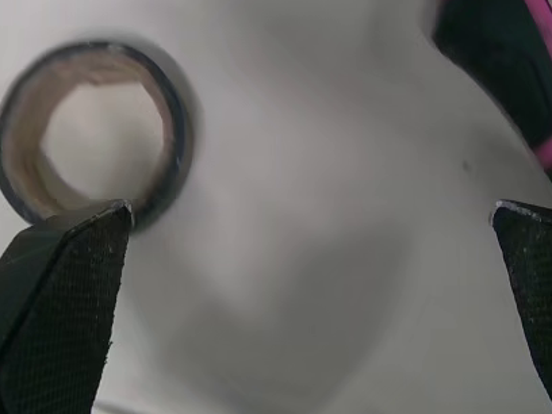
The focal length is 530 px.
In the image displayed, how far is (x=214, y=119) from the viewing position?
113 millimetres

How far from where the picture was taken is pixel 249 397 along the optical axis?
110 mm

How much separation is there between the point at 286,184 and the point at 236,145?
0.014 meters

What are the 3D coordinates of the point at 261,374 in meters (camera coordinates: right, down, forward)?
(-0.003, 0.034, 0.110)

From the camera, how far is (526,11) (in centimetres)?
10.3

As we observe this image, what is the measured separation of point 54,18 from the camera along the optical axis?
114mm

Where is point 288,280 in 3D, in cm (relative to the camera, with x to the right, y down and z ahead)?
(0.3, 1.5, 11.2)

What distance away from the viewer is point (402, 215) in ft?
0.366

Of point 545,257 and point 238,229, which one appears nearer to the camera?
point 545,257

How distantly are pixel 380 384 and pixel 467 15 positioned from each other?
0.078 meters

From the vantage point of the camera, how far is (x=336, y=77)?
0.374 ft

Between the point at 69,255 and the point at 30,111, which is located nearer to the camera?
the point at 69,255

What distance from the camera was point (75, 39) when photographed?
113mm

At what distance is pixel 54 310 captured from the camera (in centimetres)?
6.9

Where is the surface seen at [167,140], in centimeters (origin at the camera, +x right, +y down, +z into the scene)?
(-2.3, -1.4, 11.2)

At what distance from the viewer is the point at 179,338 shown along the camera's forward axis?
11.0cm

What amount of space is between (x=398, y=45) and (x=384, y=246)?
43 millimetres

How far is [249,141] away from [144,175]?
23 millimetres

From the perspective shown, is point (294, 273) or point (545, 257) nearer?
point (545, 257)
